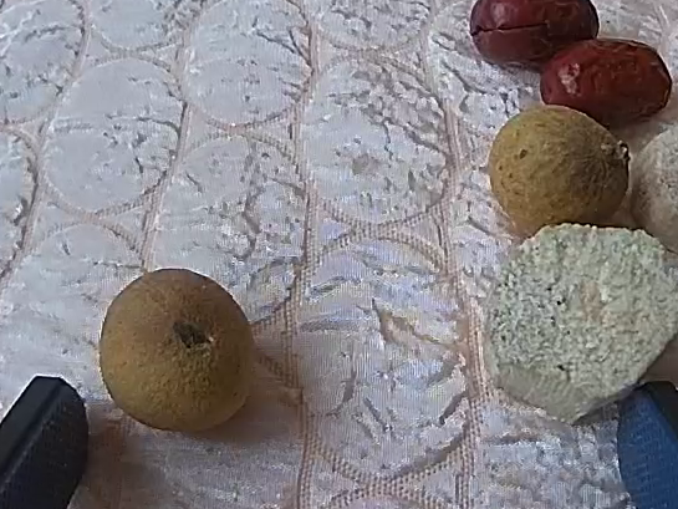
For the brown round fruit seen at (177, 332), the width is 0.02 metres.
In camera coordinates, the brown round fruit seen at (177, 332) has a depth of 0.11 metres.
